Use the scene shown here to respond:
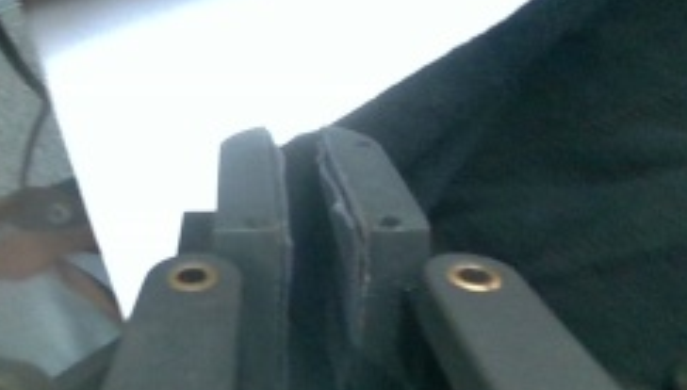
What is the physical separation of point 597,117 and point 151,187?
0.118 meters

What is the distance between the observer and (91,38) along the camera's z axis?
168mm

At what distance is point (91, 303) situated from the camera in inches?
9.69

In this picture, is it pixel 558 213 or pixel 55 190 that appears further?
pixel 55 190

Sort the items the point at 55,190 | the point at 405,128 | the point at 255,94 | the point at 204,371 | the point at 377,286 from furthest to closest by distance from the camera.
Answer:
the point at 55,190
the point at 255,94
the point at 405,128
the point at 377,286
the point at 204,371

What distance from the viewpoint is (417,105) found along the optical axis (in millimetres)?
143

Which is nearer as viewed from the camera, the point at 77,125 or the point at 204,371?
the point at 204,371

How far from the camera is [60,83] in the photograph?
0.525 feet

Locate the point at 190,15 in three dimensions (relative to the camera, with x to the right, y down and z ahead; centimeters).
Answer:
(-4.5, -5.3, 17.4)

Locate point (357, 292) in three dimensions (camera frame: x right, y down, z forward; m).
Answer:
(0.001, 0.013, 0.085)

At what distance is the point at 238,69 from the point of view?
0.551ft

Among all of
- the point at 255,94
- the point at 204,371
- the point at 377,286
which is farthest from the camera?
the point at 255,94

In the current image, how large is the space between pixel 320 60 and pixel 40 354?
0.163 meters

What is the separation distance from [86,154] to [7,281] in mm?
136

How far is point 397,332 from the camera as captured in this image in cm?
8.6

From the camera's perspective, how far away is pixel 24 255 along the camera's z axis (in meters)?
0.256

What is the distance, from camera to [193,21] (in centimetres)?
17.3

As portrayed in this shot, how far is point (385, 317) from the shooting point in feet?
0.278

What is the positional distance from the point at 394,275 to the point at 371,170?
1.9 centimetres

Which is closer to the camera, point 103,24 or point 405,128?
point 405,128

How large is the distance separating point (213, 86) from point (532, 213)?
87 millimetres

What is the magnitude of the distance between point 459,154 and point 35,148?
3.170 ft

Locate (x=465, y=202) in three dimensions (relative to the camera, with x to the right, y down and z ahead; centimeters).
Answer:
(2.9, 0.1, 15.7)
